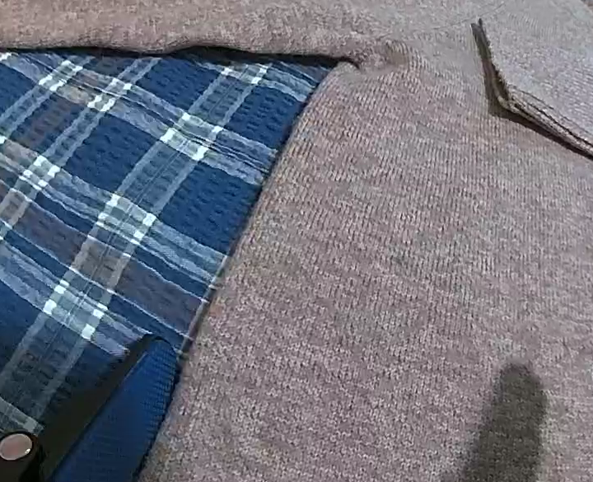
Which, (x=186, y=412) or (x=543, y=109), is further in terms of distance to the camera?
(x=543, y=109)

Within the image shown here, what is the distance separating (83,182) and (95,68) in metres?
0.050

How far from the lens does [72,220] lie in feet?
0.425

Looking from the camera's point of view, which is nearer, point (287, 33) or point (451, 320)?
point (451, 320)

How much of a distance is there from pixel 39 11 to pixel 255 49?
9.0cm

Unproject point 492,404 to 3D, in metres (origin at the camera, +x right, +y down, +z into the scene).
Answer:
(0.049, 0.043, 0.120)

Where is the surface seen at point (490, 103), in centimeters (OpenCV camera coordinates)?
(7.8, -5.6, 19.0)

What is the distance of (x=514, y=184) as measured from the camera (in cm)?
16.6

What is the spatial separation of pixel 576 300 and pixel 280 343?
9.6 centimetres

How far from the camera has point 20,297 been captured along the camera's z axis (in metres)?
0.114

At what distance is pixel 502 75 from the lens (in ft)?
0.659

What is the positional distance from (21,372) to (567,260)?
0.538 feet

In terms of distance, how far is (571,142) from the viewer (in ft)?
0.614

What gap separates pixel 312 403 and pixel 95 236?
69 millimetres

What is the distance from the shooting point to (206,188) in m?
0.145

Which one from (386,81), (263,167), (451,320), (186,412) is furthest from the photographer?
(386,81)

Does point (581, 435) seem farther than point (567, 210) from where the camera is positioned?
No

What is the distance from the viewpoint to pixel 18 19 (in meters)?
0.162

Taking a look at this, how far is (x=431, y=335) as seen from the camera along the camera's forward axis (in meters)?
0.128

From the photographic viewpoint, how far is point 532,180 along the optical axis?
0.169 meters

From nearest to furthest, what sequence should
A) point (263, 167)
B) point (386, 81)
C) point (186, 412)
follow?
1. point (186, 412)
2. point (263, 167)
3. point (386, 81)

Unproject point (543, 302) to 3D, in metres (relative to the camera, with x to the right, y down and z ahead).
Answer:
(0.074, 0.020, 0.141)

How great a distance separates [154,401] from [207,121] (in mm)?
92
